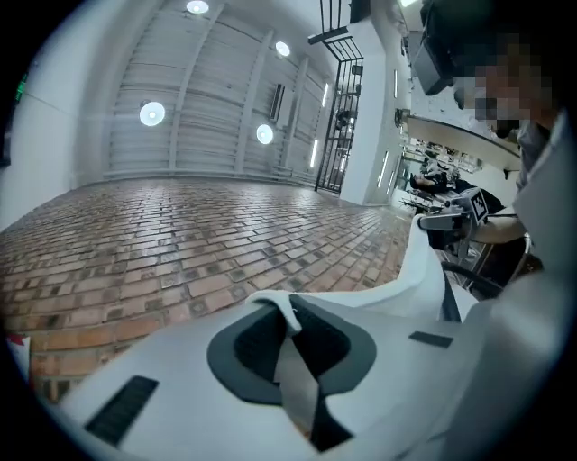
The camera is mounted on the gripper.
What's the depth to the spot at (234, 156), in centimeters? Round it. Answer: 372cm
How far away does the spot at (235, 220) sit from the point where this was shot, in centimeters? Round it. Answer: 79cm
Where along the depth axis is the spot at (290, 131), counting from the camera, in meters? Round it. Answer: 4.46m
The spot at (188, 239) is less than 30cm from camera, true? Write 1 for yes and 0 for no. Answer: 0
